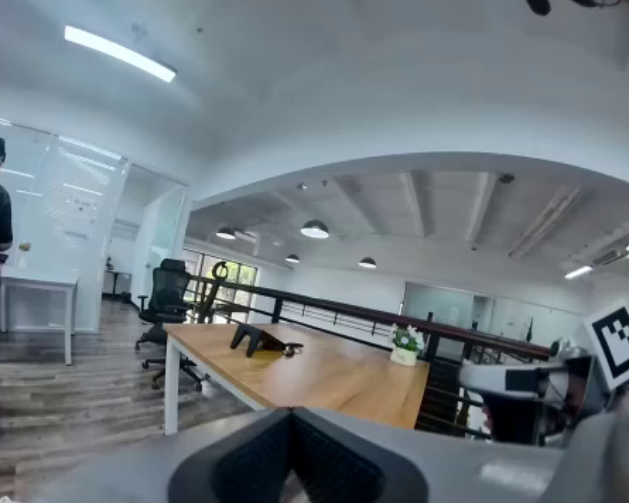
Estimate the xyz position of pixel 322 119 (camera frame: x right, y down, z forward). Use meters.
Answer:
(0.109, -1.331, 2.082)

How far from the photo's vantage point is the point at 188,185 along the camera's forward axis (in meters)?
3.050

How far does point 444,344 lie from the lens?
189.63 inches

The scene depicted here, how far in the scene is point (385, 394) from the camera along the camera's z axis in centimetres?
53.1

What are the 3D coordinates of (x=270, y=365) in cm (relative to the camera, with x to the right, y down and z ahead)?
(-13.6, 36.3, 60.7)

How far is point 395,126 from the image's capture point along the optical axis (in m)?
1.640

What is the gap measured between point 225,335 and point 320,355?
1.399 feet

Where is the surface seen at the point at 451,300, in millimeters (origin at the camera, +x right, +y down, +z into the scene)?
(3822, 1184, 5409)

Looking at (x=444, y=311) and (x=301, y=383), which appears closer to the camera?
(x=301, y=383)

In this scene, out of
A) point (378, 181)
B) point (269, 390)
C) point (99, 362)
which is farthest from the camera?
point (378, 181)

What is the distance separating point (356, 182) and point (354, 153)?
295.3cm

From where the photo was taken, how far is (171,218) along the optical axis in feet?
9.990

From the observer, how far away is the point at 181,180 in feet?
9.643

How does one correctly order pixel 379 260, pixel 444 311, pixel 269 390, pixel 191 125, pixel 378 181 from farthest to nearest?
pixel 379 260 > pixel 444 311 > pixel 378 181 > pixel 191 125 > pixel 269 390

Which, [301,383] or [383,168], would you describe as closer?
[301,383]

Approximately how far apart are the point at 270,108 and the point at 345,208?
3.314 meters

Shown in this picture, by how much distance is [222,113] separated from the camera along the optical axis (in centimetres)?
283.4

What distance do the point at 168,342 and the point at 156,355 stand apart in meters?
1.659

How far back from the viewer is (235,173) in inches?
108.12

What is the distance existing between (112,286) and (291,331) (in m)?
5.109

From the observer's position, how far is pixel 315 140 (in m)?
2.058

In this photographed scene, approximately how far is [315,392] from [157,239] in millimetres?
3901

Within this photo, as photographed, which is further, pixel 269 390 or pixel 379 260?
pixel 379 260
